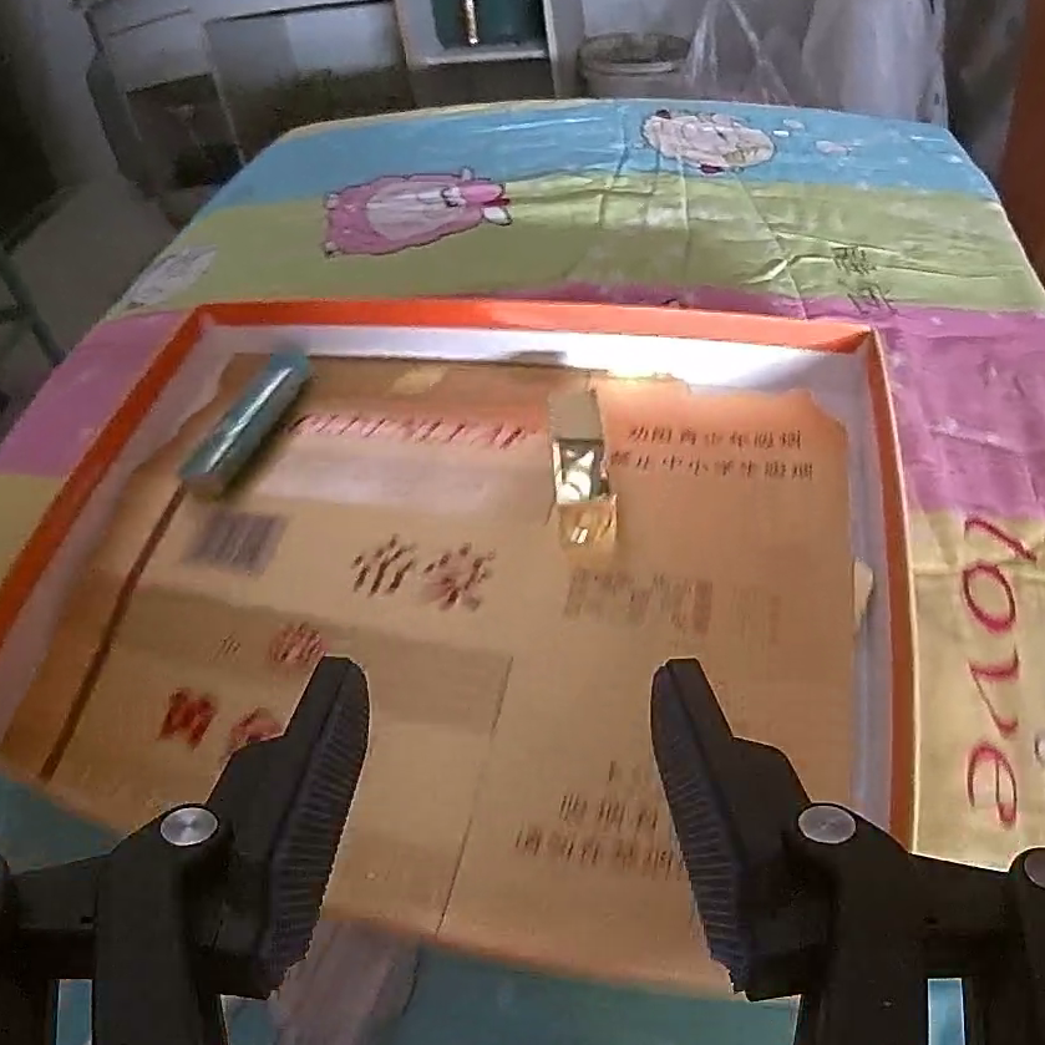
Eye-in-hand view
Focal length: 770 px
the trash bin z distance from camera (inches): 61.8
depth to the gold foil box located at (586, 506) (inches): 9.7
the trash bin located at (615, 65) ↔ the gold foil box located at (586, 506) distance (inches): 64.7
